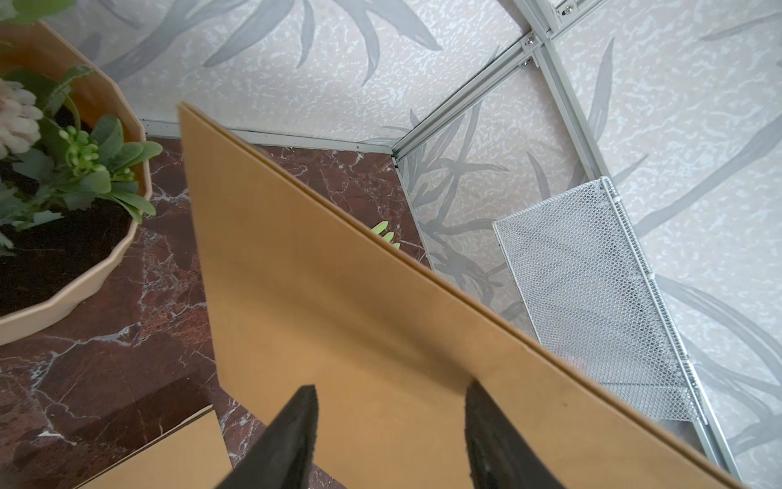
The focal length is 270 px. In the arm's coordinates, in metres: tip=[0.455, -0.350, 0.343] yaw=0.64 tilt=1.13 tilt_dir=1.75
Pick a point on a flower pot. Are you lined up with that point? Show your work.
Flower pot: at (93, 95)
Spot straight below the gripper: (190, 397)
Gap right in the image: about -0.137 m
Gap up in the image: about 0.172 m
Image right, in the arm's axes = (cos(yaw), sin(yaw)) = (cos(0.64), sin(0.64)) = (0.802, 0.597)
Image up, in the arm's axes = (-sin(yaw), cos(yaw)) = (-0.597, 0.802)
Move = gap right * image right + gap up * image up = -0.137 * (0.802, 0.597) + 0.172 * (-0.597, 0.802) = (-0.213, 0.056) m
Goal = tip + move = (0.455, -0.350) + (-0.213, 0.056) = (0.242, -0.294) m
Length of the move = sqrt((-0.213)^2 + 0.056^2) = 0.220 m
Lined up (within 0.02 m)? 0.220 >= 0.02, so no
